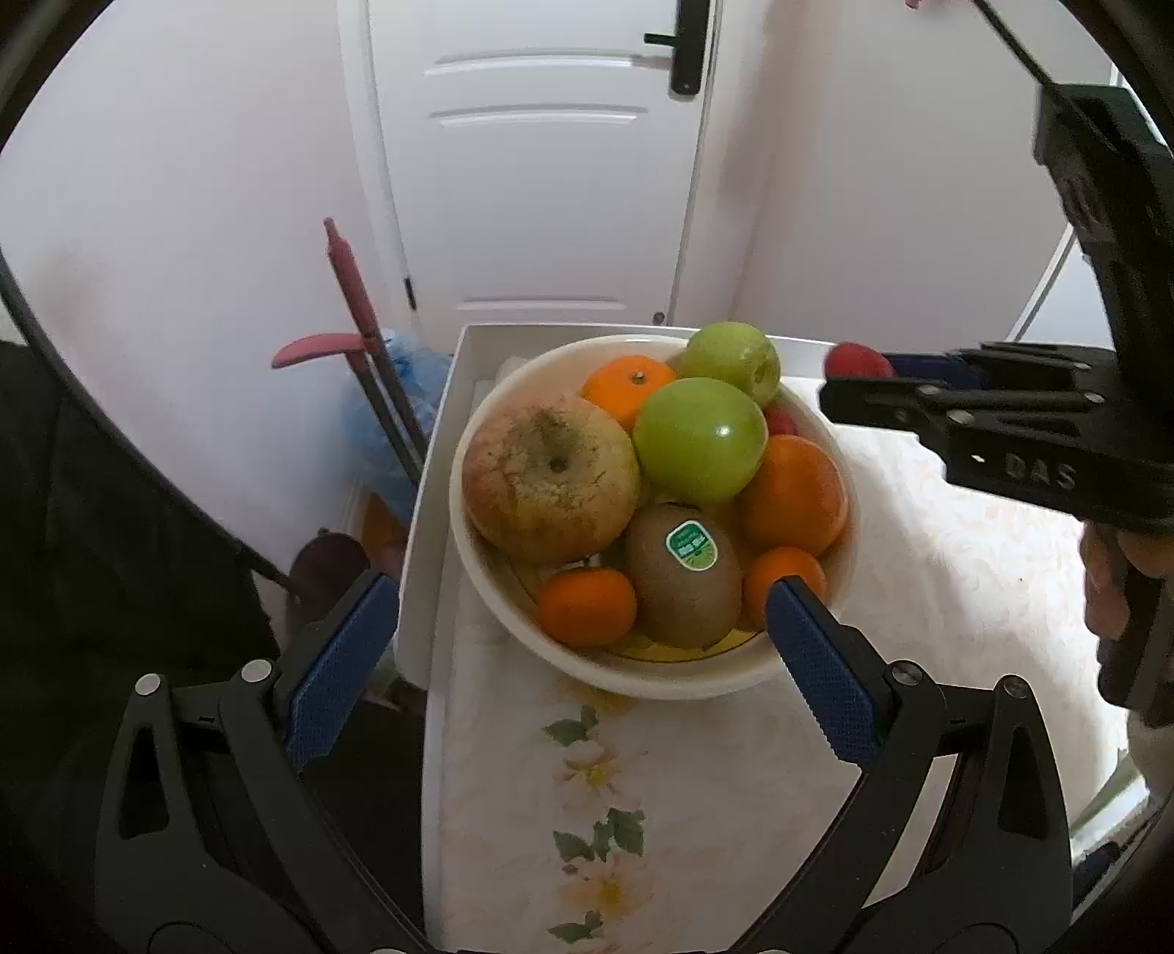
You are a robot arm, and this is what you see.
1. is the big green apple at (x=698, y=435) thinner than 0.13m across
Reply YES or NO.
YES
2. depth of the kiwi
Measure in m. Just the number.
0.167
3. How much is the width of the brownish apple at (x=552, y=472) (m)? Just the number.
0.070
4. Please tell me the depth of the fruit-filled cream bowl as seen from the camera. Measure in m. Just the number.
0.165
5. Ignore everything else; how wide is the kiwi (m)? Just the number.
0.042
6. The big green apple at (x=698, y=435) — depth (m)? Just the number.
0.172
